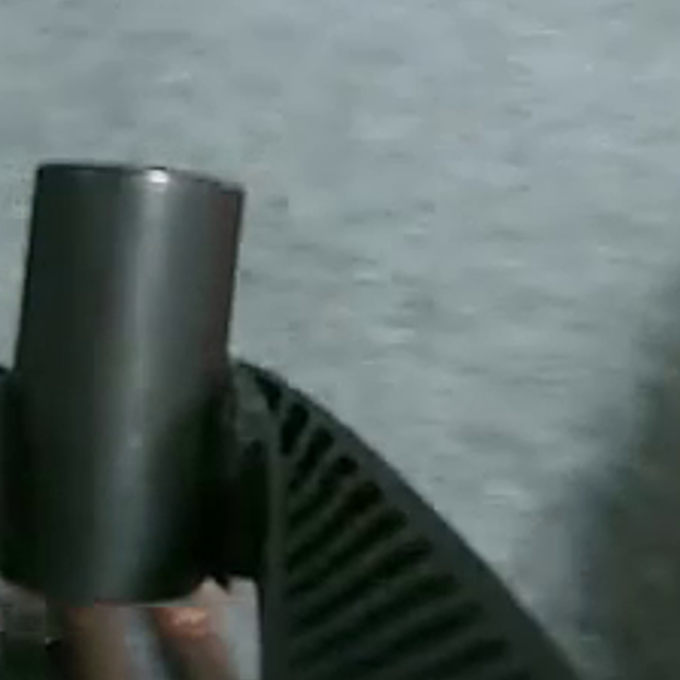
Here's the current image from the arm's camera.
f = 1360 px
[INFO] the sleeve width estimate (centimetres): 2
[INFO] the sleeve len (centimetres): 4
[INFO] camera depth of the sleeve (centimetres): 12
